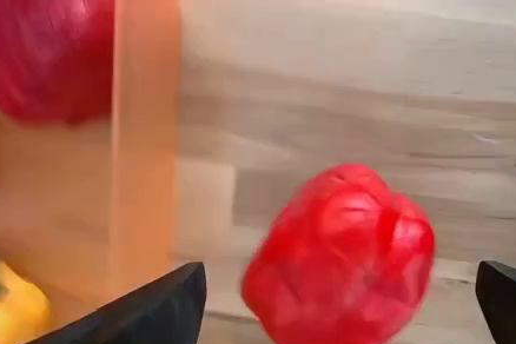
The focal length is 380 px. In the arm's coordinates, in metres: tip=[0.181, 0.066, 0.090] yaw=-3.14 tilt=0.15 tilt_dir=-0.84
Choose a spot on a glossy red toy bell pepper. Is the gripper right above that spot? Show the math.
Glossy red toy bell pepper: pixel (339, 264)
Spot straight below the gripper: (350, 242)
Error right in the image ~ -0.004 m
Error up in the image ~ -0.008 m
Image right, in the arm's axes = (cos(yaw), sin(yaw)) = (cos(-3.14), sin(-3.14)) = (-1.000, -0.002)
Image up, in the arm's axes = (-sin(yaw), cos(yaw)) = (0.002, -1.000)
Move = error right * image right + error up * image up = -0.004 * (-1.000, -0.002) + (-0.008) * (0.002, -1.000) = (0.004, 0.008) m
Target = tip + move = (0.181, 0.066) + (0.004, 0.008) = (0.185, 0.074) m
Distance to move = sqrt(0.004**2 + 0.008**2) = 0.009 m
Lined up (within 0.02 m)? 0.009 < 0.02, so yes
